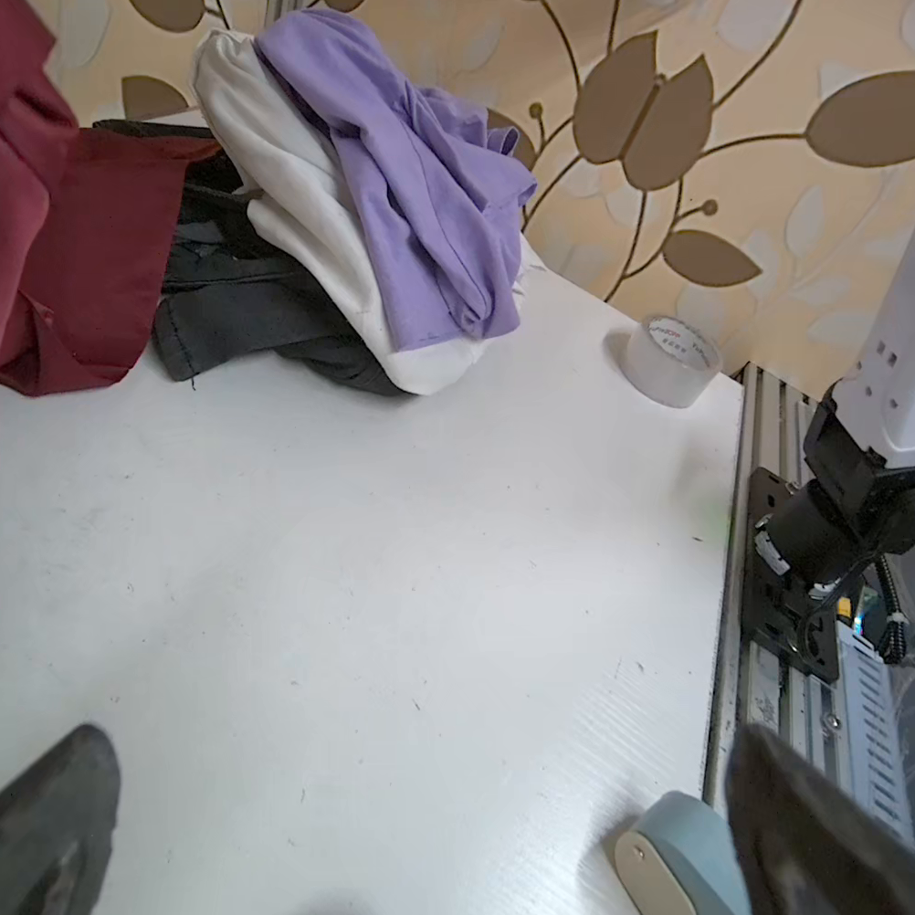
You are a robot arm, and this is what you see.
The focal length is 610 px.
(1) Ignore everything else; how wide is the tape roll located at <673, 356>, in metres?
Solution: Roughly 0.087 metres
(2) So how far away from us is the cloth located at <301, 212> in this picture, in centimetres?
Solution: Roughly 42.1 centimetres
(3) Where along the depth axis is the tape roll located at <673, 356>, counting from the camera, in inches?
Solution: Roughly 23.4 inches
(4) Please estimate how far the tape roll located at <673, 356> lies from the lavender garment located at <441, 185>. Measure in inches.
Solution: Roughly 11.7 inches
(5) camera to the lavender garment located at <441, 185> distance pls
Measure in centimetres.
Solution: Roughly 43.4 centimetres
